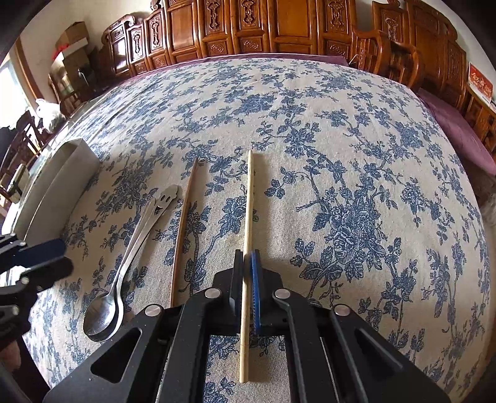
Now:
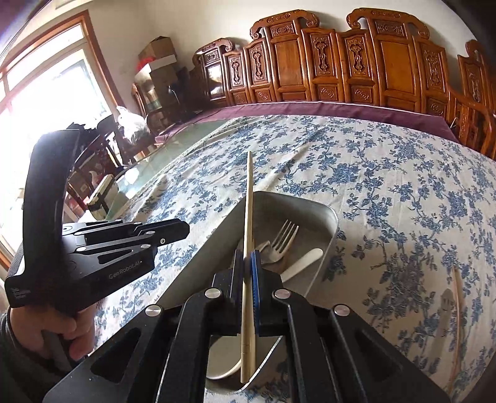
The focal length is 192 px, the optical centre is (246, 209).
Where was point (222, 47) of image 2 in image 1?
[126, 23]
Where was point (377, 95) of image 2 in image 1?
[267, 43]
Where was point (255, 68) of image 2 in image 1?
[153, 37]
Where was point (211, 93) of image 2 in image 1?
[117, 68]
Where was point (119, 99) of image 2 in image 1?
[38, 92]
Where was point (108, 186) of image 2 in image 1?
[21, 173]
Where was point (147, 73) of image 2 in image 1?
[60, 61]
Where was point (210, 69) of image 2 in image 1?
[116, 45]
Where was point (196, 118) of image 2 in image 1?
[102, 94]
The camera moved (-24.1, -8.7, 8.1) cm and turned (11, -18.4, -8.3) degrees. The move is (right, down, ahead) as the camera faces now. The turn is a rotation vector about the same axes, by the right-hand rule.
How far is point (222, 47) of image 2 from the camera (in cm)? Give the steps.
Match in image 1: (126, 23)
Lens distortion: too large to triangulate
Estimated depth ≈ 114.3 cm
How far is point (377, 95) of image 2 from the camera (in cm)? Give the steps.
Match in image 1: (267, 43)
Lens distortion: too large to triangulate
Estimated depth ≈ 74.5 cm
